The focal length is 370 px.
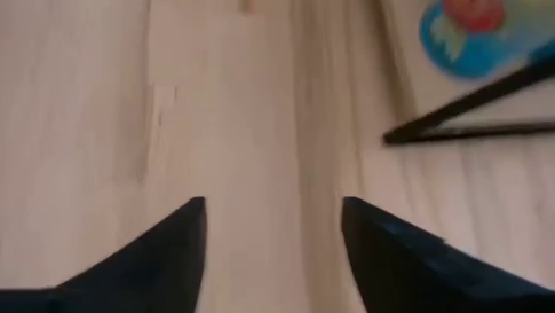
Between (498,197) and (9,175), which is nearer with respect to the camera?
(9,175)

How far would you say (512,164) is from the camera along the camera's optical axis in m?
0.339

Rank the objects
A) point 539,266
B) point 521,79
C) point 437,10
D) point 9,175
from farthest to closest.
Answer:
point 539,266 → point 437,10 → point 9,175 → point 521,79

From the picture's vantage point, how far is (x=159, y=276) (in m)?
0.061

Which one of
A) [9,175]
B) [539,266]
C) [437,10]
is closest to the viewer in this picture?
[9,175]

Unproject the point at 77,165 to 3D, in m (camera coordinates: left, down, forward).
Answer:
(0.135, 0.006, 0.238)

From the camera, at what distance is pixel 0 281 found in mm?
211

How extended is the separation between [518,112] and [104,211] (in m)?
0.308

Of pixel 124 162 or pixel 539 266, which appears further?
pixel 539 266

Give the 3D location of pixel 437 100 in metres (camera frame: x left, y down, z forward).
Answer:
(-0.114, -0.040, 0.274)

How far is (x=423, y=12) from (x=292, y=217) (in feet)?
0.606

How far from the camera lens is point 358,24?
1.074 ft

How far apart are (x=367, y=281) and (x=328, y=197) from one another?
19.3 cm

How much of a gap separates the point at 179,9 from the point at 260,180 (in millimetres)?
149

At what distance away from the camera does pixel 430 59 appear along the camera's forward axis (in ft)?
0.919

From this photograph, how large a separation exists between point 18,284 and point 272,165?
18.2cm

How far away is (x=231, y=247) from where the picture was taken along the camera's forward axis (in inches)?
10.07

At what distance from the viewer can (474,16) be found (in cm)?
23.7

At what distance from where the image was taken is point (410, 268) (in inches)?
2.90

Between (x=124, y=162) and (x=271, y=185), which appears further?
(x=271, y=185)

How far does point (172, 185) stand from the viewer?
253 millimetres

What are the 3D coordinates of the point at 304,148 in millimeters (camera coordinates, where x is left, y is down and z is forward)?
(-20, -6, 287)

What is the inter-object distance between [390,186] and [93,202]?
221 millimetres
